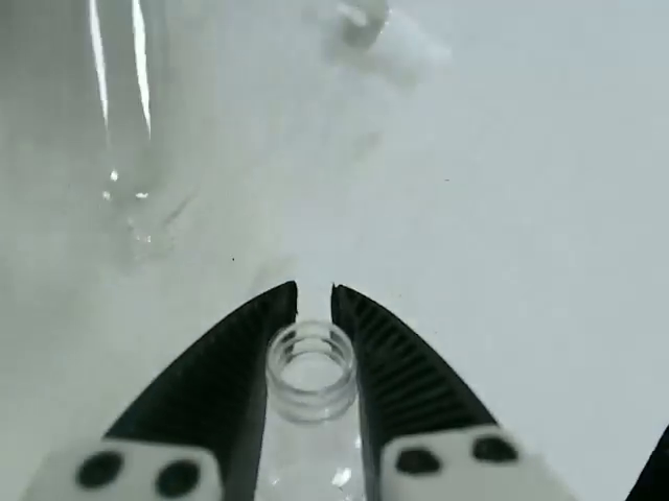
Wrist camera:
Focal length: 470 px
Give the depth of the spot at pixel (68, 64) relative to the camera. I need it in cm. Answer in JSON.
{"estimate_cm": 17.1}
Looking at this photo, is the spot at pixel (601, 439) or the spot at pixel (327, 302) farther from where the picture was taken? Answer in JSON.
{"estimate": "spot at pixel (601, 439)"}
I want the one farther from the camera, the spot at pixel (485, 339) or the spot at pixel (21, 377). Answer in JSON.
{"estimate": "spot at pixel (485, 339)"}
What is the Euclidean distance between the spot at pixel (170, 388) and the spot at pixel (601, 439), in cm? Answer in JSON.
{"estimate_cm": 33.7}
From the spot at pixel (296, 102), how far is the spot at pixel (68, 64), in cm? Answer in JSON.
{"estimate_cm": 8.6}
i need the depth for the spot at pixel (296, 102)
I need it in cm. Answer in JSON.
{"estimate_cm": 20.5}
Next, the distance between the spot at pixel (327, 302) and the spot at pixel (485, 339). I need it in cm. Answer in JSON.
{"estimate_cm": 10.4}
